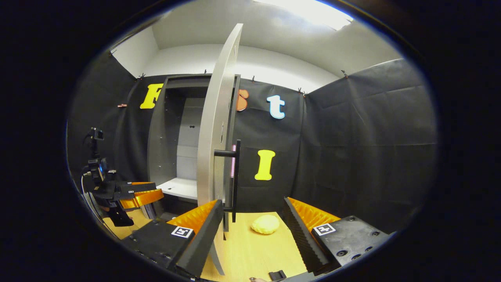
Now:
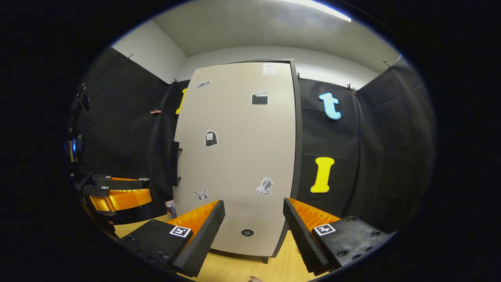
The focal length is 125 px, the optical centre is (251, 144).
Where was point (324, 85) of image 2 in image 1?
[275, 88]
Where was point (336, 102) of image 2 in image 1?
[282, 103]
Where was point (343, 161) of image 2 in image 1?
[284, 154]
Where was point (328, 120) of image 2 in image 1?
[272, 119]
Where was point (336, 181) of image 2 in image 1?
[277, 171]
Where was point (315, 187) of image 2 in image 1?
[258, 175]
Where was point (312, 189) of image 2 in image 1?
[256, 177]
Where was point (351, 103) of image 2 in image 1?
[298, 105]
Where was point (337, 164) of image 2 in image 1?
[278, 156]
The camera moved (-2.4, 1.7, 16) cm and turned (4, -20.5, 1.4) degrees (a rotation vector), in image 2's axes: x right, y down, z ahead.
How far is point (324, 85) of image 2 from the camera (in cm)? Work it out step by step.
Match in image 1: (275, 88)
Lens distortion: too large to triangulate
Depth by eye ≈ 81.3 cm
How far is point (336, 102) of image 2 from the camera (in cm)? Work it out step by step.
Match in image 1: (282, 103)
Lens distortion: too large to triangulate
Depth by eye ≈ 77.0 cm
